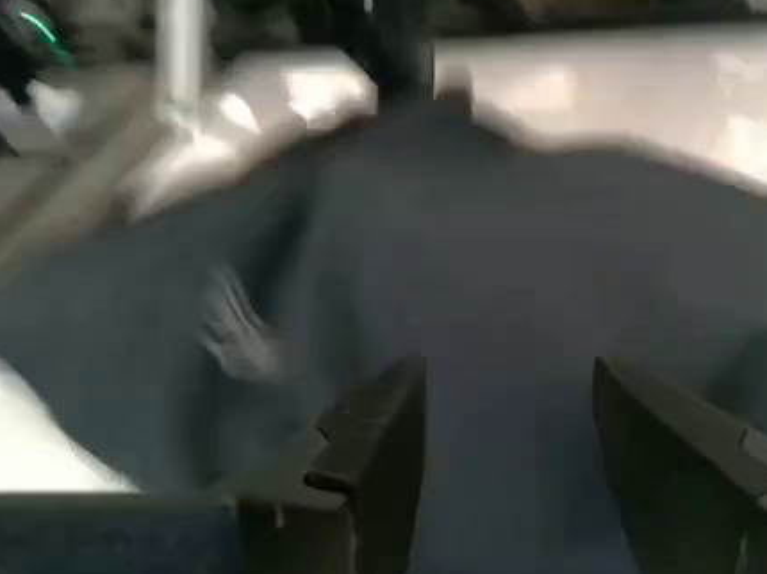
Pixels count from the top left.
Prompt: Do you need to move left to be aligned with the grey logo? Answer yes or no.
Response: Yes

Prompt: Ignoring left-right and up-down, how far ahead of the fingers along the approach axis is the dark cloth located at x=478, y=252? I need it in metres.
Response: Approximately 0.112 meters

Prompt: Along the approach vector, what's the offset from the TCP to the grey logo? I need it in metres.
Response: Approximately 0.091 meters

